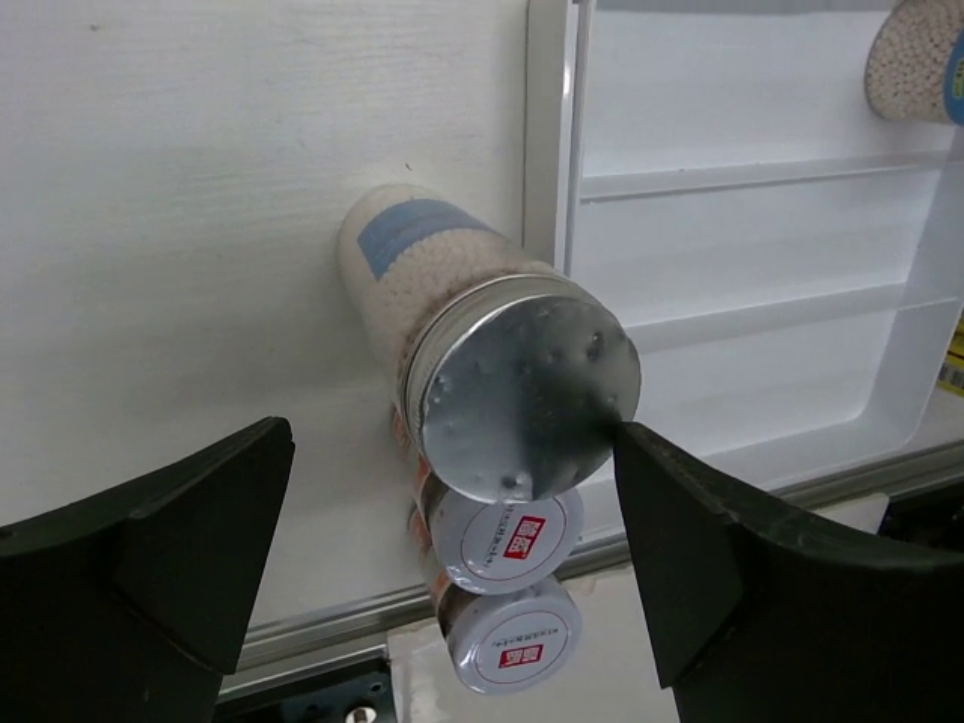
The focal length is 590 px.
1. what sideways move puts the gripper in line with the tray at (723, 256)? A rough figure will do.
right by 14 centimetres
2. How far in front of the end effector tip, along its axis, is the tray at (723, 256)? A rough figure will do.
17 centimetres
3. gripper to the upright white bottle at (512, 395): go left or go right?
right
